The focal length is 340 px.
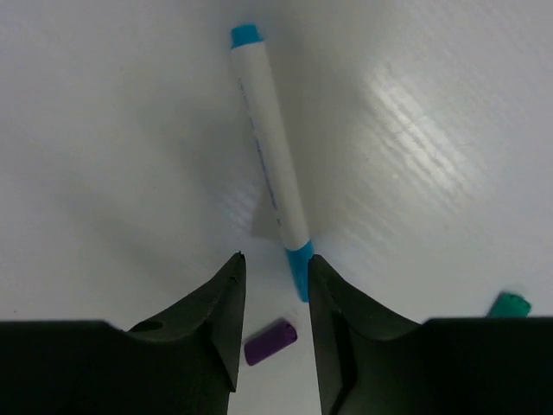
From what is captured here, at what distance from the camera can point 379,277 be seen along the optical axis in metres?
0.163

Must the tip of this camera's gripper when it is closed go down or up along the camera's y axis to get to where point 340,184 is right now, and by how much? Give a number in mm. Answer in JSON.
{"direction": "up", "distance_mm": 33}

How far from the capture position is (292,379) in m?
0.198

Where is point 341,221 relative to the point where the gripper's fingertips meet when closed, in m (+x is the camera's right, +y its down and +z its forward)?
(0.029, -0.017, 0.004)

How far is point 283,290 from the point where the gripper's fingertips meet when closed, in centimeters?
3.0

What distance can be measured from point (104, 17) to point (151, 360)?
0.448 feet

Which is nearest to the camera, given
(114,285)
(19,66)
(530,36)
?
(530,36)

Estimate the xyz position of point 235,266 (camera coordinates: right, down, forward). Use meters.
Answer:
(-0.017, 0.020, 0.125)

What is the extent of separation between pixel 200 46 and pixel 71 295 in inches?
6.08

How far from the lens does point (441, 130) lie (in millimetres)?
132

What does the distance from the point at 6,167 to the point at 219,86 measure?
0.374 feet

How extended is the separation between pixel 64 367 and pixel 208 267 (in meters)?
0.142

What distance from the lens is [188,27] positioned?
127 mm

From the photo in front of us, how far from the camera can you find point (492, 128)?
0.426 ft

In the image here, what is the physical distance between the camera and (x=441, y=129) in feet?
0.433

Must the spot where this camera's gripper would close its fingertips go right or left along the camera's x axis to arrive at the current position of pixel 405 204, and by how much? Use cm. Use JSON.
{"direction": "right", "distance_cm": 5.6}

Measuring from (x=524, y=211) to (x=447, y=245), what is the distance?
3.3cm

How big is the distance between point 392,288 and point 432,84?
9.3 centimetres

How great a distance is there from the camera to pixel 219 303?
90 millimetres

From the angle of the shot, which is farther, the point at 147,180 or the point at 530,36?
the point at 147,180

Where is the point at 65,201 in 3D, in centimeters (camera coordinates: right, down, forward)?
(-10.7, -0.5, 16.5)

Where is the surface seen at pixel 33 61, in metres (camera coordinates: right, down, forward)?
(-0.103, -0.062, 0.139)

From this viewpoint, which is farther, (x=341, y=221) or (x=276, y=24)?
(x=341, y=221)

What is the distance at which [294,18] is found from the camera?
12.2 centimetres

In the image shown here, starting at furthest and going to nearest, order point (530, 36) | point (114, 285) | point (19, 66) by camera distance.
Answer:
point (114, 285)
point (19, 66)
point (530, 36)

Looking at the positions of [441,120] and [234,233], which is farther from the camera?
[234,233]

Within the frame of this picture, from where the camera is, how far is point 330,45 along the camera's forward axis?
12.4cm
